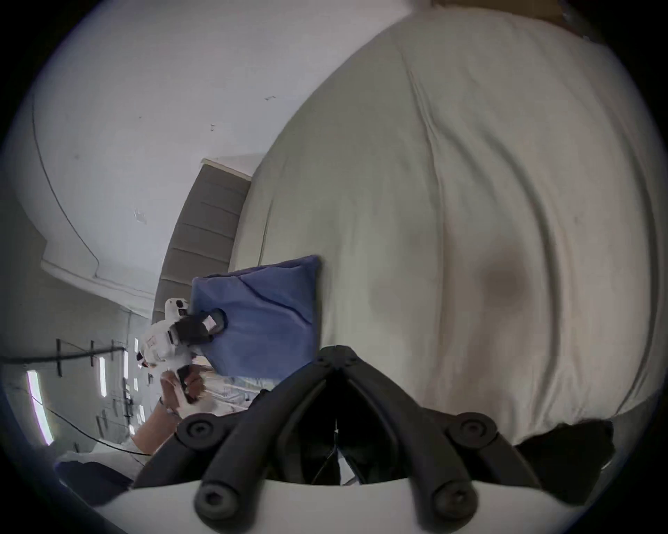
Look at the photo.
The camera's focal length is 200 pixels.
1. Does the camera see the spot at pixel x=308, y=305 from a shorter distance than the spot at pixel x=429, y=132? Return a boolean.
False
2. Determine whether the spot at pixel x=191, y=406 or the spot at pixel x=391, y=338 is closer to the camera. Tell me briefly.
the spot at pixel x=391, y=338
3. Depth estimate for the spot at pixel x=332, y=129, please. Tell me briefly.
Somewhere near 40 cm.
4. Checking: how far is the spot at pixel x=418, y=289 from my camera right now? Tell me briefly.
17 cm or so.
